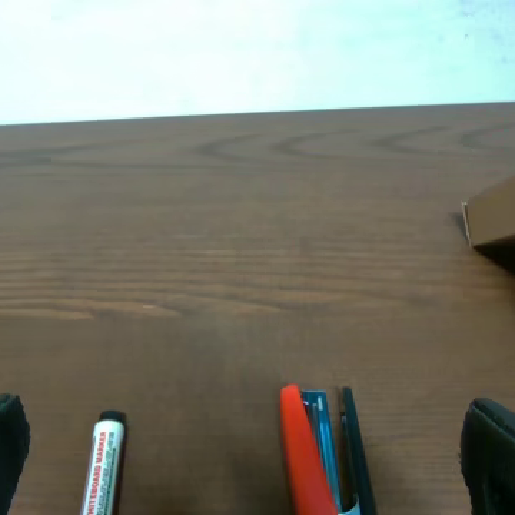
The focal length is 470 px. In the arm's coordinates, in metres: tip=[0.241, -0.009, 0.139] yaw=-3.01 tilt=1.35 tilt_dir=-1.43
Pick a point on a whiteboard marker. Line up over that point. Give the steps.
Whiteboard marker: pixel (106, 459)
Going straight down, the gripper lands: below the picture
Error right in the picture: about -0.071 m
Error up in the picture: about 0.065 m
Picture right, in the arm's axes = (cos(yaw), sin(yaw)) = (cos(-3.01), sin(-3.01)) = (-0.991, -0.131)
Picture up, in the arm's axes = (-sin(yaw), cos(yaw)) = (0.131, -0.991)
Move = error right * picture right + error up * picture up = -0.071 * (-0.991, -0.131) + 0.065 * (0.131, -0.991) = (0.079, -0.055) m
Goal = tip + move = (0.241, -0.009) + (0.079, -0.055) = (0.320, -0.064) m
Distance to move = sqrt(0.079^2 + (-0.055)^2) = 0.096 m
Lined up before moving (within 0.02 m)? 0.096 >= 0.02, so no
